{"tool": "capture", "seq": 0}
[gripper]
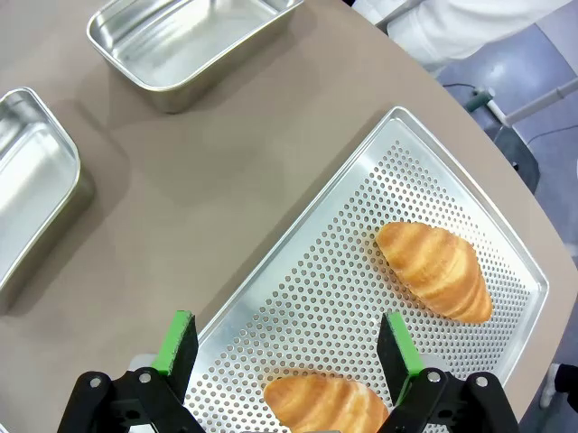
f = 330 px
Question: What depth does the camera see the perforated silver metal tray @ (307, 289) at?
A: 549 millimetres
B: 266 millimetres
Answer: B

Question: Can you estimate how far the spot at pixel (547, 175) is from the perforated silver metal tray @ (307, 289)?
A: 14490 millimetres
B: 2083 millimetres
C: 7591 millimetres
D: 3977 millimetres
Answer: B

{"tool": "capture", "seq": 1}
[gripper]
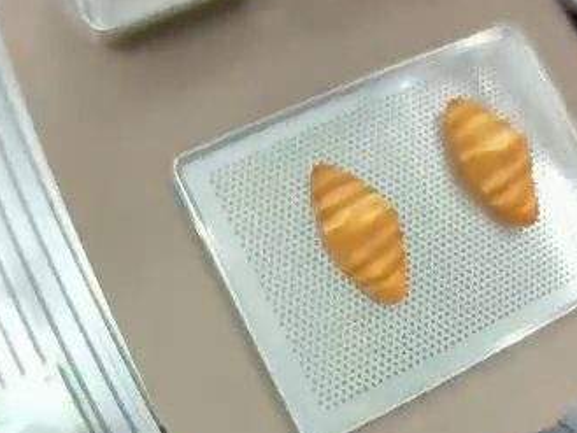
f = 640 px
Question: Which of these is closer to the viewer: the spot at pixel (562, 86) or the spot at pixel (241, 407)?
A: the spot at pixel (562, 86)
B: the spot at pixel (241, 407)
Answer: B

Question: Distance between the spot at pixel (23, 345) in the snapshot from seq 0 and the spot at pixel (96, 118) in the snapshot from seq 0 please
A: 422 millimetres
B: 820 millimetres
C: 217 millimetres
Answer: C

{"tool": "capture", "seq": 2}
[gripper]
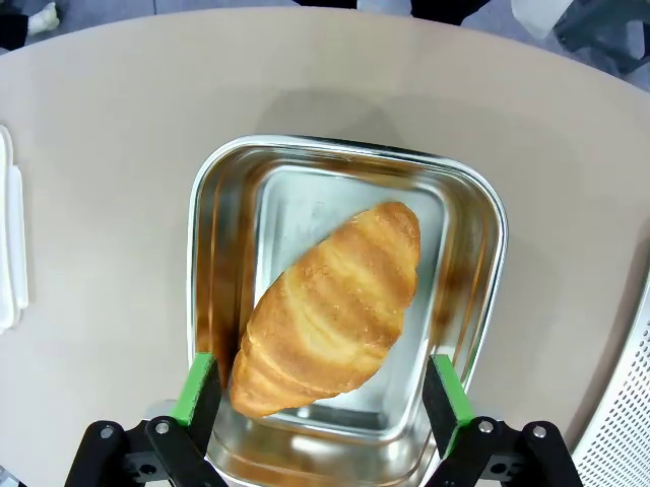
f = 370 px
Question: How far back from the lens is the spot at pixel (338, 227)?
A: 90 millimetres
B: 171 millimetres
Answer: B

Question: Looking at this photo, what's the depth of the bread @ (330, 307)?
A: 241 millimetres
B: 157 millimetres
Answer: B

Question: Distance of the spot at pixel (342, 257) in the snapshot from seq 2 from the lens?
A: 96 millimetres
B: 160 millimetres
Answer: B

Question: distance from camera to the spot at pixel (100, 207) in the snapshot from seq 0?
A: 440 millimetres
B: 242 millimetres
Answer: B

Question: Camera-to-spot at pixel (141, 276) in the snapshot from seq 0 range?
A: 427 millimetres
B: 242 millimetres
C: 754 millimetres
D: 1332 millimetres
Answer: B

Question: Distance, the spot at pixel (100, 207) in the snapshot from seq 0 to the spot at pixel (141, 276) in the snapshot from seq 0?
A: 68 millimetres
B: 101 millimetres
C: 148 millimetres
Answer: A

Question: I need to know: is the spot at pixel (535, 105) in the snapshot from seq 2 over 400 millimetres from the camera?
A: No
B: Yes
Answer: A

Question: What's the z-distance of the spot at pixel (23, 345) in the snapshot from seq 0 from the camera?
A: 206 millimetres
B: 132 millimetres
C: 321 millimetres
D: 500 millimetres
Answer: A

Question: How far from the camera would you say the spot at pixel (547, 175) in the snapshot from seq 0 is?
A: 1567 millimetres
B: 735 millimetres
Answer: A

